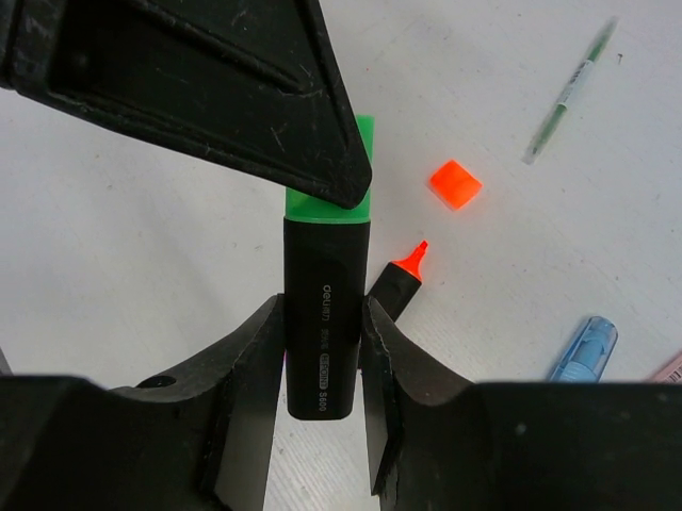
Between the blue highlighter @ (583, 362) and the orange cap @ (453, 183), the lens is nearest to the blue highlighter.
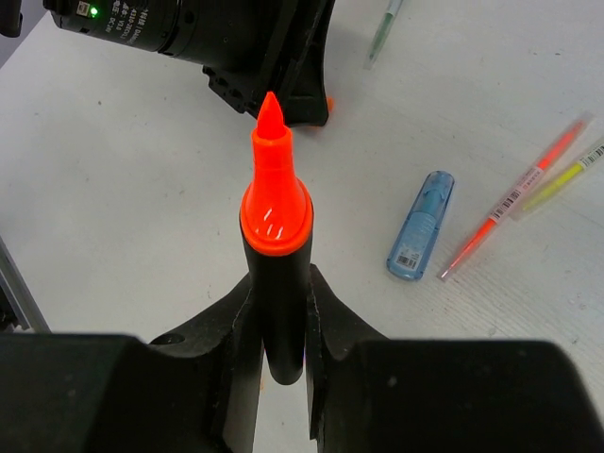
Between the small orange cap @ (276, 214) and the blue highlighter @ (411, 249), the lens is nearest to the small orange cap.
